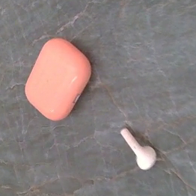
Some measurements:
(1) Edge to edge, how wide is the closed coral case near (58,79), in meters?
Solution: The closed coral case near (58,79): about 0.043 meters.
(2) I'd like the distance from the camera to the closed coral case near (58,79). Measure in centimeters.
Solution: Its depth is about 21.6 centimeters.
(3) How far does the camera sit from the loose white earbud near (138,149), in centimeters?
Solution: Maybe 20.0 centimeters.
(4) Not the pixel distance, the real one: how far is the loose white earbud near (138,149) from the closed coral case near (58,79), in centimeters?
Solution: It comes to 7.9 centimeters.
